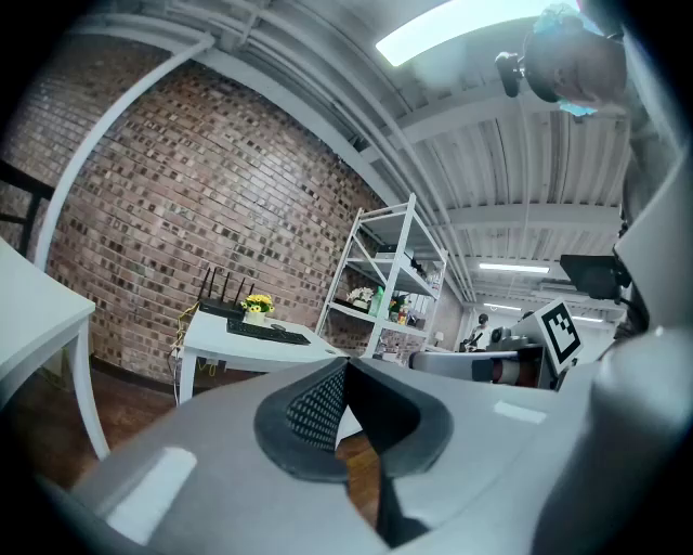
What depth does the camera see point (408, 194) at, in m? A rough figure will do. It's about 1.85 m away.
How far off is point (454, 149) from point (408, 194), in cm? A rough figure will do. Approximately 79 cm.
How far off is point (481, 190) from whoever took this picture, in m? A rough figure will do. The camera is 1.69 m from point (481, 190).
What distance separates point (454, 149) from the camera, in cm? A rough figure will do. Somewhere near 138 cm.
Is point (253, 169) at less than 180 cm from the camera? Yes.
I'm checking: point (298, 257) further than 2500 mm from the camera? No.
